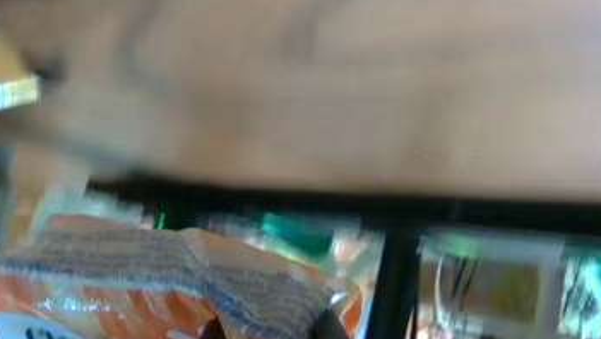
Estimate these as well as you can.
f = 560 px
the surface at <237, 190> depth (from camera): 45.2 centimeters.
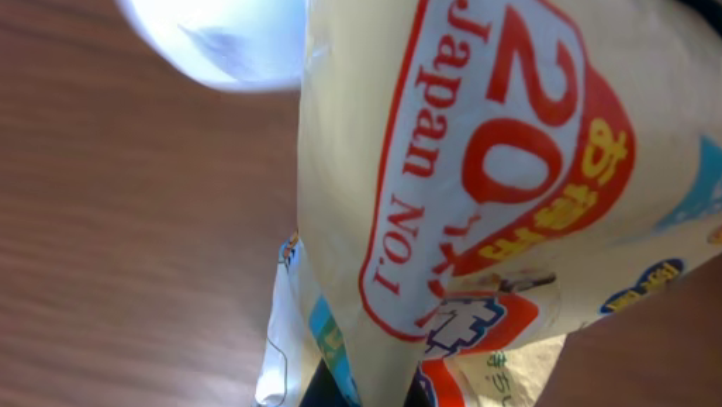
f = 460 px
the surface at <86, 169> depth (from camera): 17.1 centimeters.
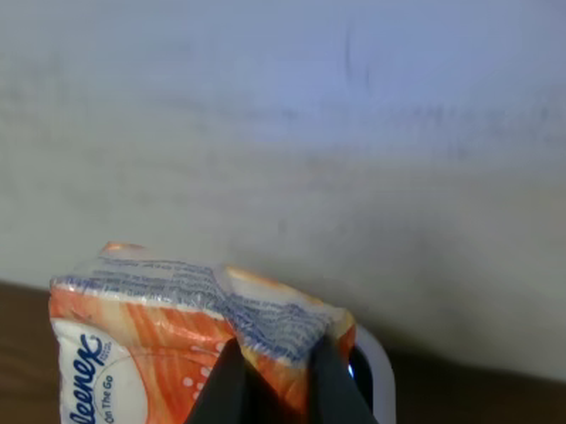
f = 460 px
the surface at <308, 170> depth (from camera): 19.4 centimeters.
